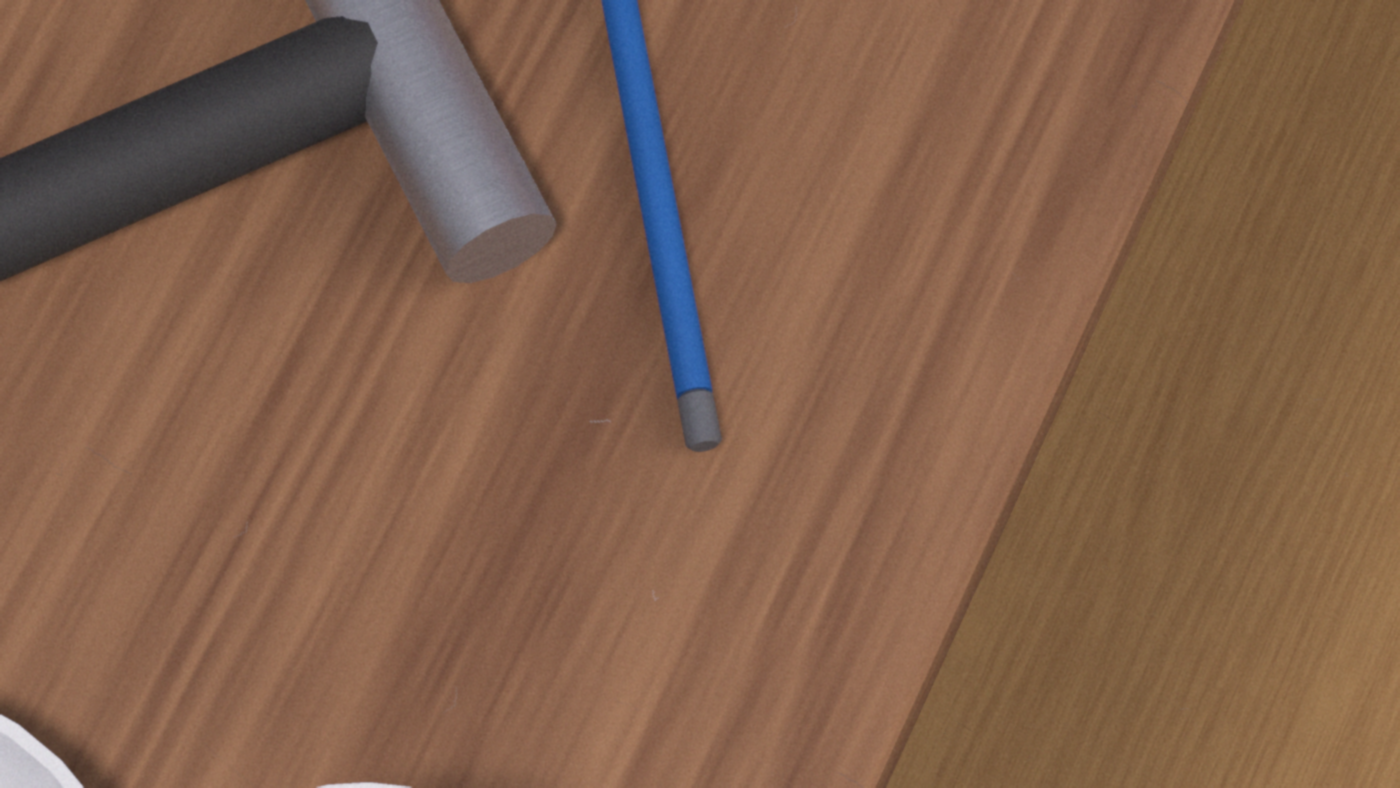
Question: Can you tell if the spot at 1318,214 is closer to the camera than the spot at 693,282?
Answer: No

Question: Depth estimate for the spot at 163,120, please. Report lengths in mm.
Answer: 984

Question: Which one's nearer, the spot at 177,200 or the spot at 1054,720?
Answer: spot at 177,200

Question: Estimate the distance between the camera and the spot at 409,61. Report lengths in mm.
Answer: 989

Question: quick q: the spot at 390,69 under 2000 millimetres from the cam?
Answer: Yes

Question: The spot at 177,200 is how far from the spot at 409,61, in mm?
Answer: 60

